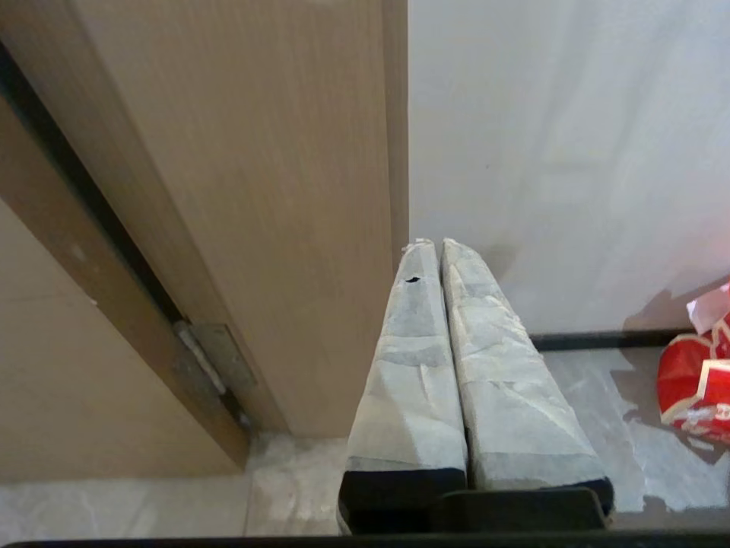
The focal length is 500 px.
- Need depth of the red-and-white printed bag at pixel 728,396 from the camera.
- 0.634 metres
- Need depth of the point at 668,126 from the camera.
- 0.527 metres
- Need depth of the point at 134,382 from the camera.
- 0.532 metres
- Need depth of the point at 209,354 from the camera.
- 0.620 metres
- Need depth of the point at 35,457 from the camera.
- 0.713 metres
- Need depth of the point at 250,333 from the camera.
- 0.564 metres
